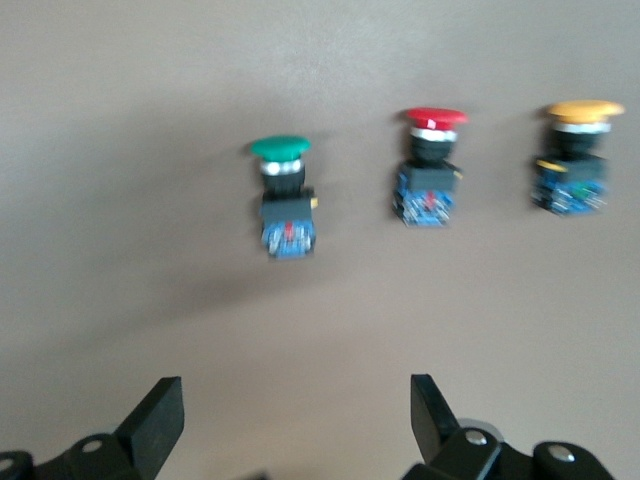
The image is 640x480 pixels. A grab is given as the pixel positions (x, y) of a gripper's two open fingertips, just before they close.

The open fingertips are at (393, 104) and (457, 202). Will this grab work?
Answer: Yes

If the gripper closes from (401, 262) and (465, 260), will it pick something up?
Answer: No

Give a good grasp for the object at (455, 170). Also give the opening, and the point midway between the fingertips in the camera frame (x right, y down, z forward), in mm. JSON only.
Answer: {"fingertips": [[385, 165], [464, 166]], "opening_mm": 59, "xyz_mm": [73, -54, 274]}

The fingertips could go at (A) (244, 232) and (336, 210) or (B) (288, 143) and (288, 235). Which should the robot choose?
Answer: A

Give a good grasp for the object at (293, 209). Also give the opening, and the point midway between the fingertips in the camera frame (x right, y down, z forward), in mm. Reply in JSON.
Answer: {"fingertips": [[244, 198], [330, 189]], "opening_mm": 59, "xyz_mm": [-24, -33, 267]}

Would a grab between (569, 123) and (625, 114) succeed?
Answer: No

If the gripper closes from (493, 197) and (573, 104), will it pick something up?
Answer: No

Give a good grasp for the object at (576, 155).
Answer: [[527, 162], [598, 152]]

